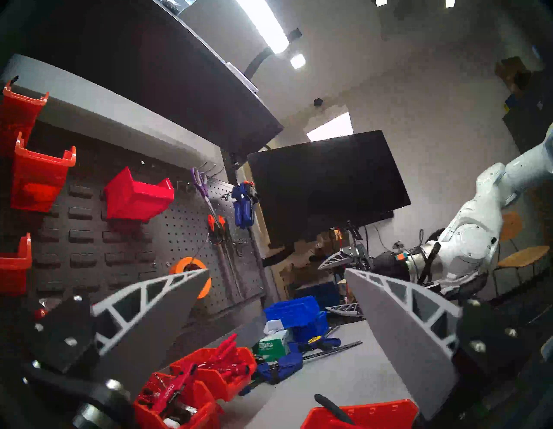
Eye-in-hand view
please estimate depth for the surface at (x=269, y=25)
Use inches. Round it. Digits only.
25
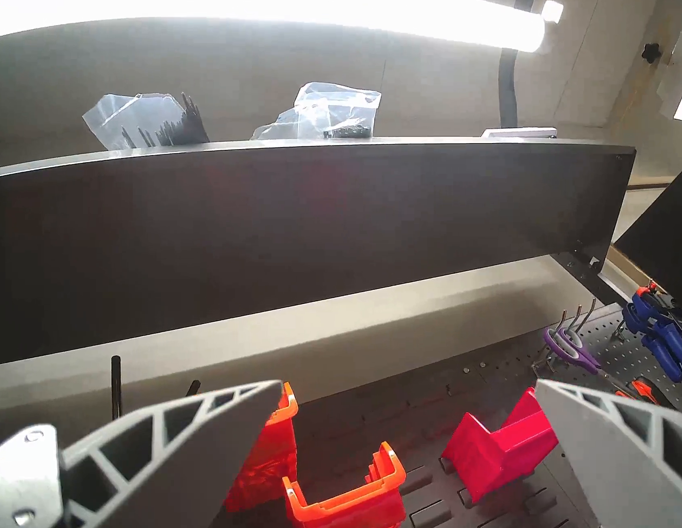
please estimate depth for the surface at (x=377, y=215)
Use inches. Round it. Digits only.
24
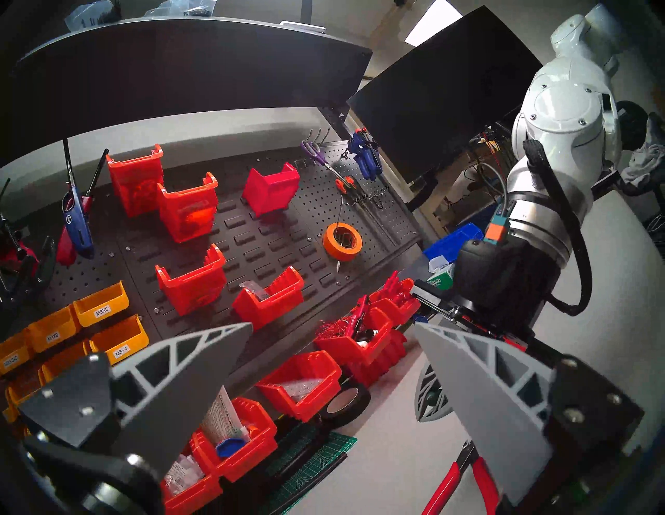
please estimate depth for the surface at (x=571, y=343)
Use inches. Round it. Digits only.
11
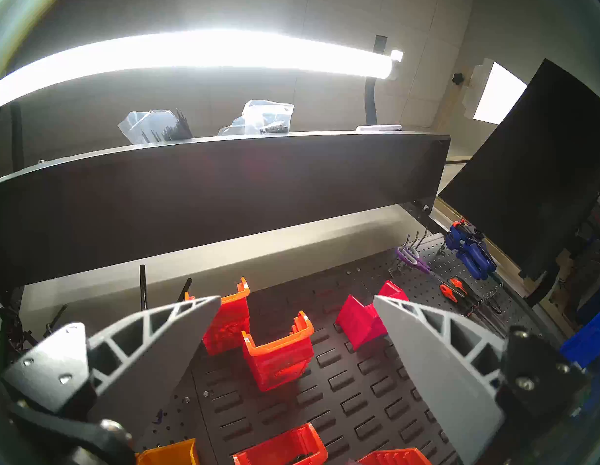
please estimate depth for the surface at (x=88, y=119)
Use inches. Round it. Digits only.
45
